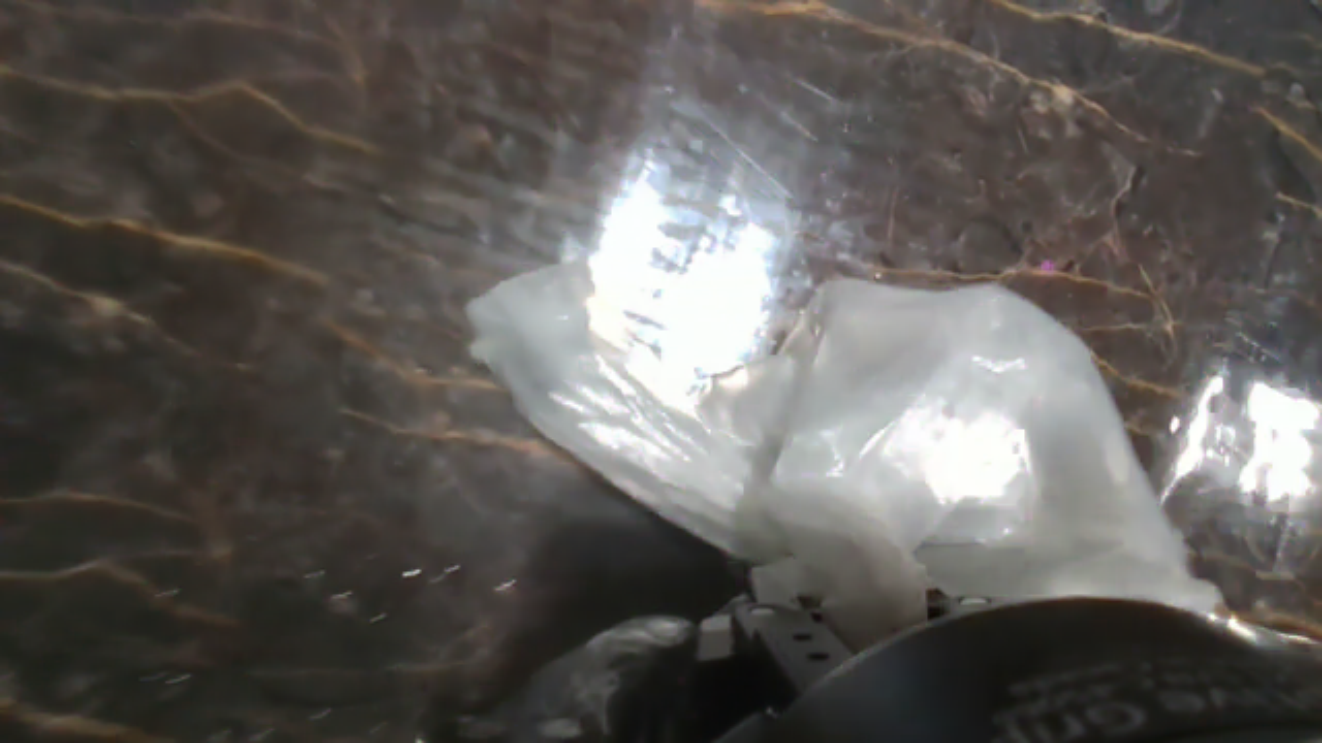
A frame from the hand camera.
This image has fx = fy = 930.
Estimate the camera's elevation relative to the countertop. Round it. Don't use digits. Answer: twenty-eight centimetres
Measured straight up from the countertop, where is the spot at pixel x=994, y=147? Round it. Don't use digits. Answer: zero centimetres
